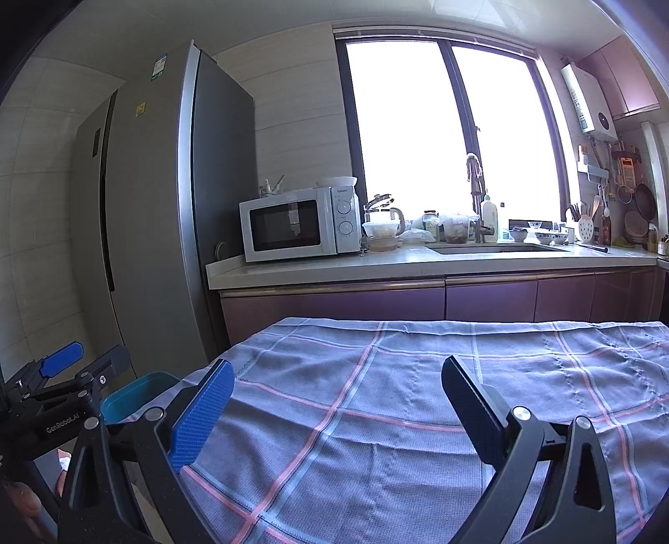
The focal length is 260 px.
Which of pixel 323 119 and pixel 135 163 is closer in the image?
pixel 135 163

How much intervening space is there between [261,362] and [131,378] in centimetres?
106.5

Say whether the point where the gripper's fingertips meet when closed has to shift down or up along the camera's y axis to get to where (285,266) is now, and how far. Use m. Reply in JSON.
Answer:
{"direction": "up", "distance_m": 0.114}

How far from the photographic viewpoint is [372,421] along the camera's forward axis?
9.69 inches

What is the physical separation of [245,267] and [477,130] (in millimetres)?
1486

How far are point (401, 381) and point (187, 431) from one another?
290 millimetres

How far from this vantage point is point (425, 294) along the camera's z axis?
70.8 cm

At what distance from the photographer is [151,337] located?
2.620ft

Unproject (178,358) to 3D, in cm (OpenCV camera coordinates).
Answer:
(-58.5, 25.8, 79.7)

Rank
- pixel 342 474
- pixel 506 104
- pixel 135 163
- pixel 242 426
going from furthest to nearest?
pixel 506 104, pixel 135 163, pixel 242 426, pixel 342 474

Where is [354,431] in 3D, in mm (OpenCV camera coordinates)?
(19, 145, 234)

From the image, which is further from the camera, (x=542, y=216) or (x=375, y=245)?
(x=542, y=216)

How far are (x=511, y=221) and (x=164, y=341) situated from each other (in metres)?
1.735

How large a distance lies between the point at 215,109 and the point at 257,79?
597mm

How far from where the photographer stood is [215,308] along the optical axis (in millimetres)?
833

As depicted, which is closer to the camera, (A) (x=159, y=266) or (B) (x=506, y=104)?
(A) (x=159, y=266)

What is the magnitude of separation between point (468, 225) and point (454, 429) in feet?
3.666

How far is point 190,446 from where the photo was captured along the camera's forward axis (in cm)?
6.5

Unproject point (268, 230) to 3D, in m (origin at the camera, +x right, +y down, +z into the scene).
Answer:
(-0.264, -0.229, 0.955)

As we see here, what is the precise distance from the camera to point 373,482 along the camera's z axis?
16.8 centimetres

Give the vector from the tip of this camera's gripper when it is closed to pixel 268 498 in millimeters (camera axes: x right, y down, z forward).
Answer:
(-57, 137, 25)

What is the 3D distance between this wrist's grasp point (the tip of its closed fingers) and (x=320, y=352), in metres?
0.288

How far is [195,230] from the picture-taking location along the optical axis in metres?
0.748

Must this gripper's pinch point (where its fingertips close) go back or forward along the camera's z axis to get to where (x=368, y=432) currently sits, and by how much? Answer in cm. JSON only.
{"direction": "forward", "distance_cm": 10.2}

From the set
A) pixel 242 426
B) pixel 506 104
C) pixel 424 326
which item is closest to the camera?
pixel 242 426

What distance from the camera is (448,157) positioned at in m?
1.205

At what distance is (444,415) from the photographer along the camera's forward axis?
0.236 meters
